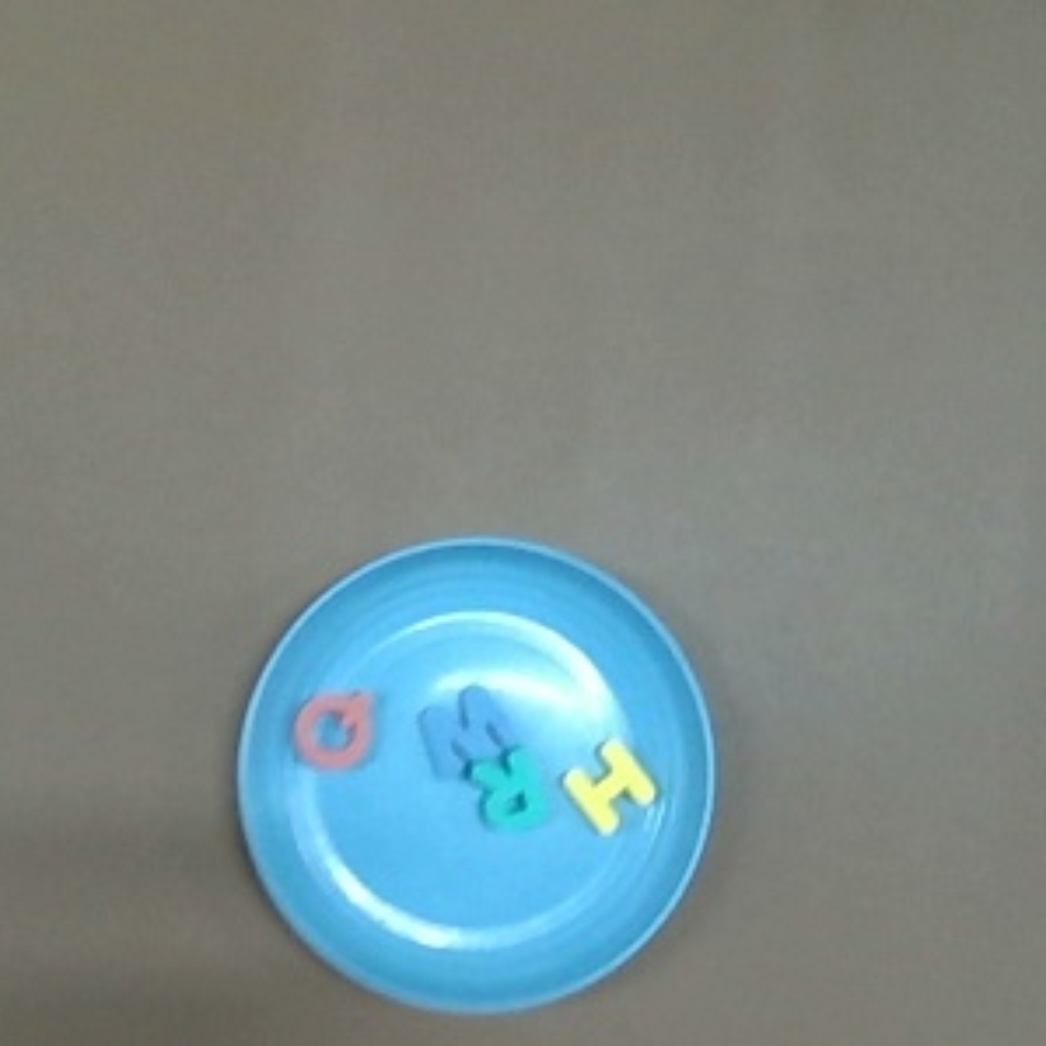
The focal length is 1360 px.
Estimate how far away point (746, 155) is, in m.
0.59
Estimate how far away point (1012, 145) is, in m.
0.59
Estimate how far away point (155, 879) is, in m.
0.58
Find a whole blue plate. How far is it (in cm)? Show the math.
Location: (477, 911)
Edges: (236, 776), (715, 776)
Size in pixels = 715 − 236 = 479 px
True size ≈ 20.0 cm
Depth = focal length × true size / size in pixels = 1360 × 20.0 / 479 = 56.8 cm
